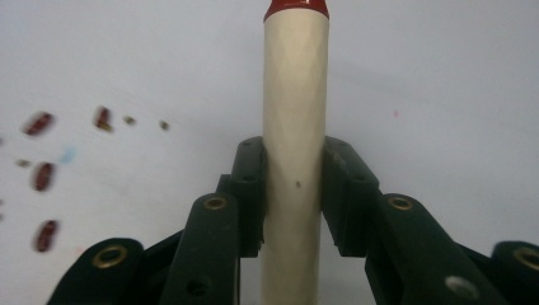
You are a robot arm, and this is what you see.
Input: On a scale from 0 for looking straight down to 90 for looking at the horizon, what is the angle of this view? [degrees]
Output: About 24 degrees
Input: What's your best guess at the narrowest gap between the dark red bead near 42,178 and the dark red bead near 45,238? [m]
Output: About 0.019 m
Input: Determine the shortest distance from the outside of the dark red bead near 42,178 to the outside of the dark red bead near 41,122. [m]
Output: About 0.024 m
